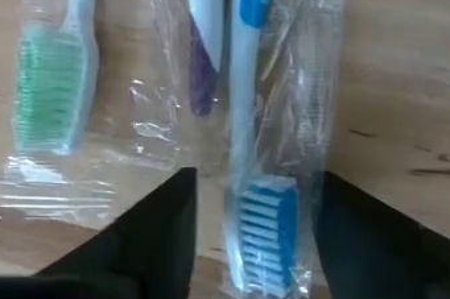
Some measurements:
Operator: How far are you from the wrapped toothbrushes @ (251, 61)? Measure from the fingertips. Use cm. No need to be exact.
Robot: approx 3 cm
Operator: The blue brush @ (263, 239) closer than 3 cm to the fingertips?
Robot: Yes.
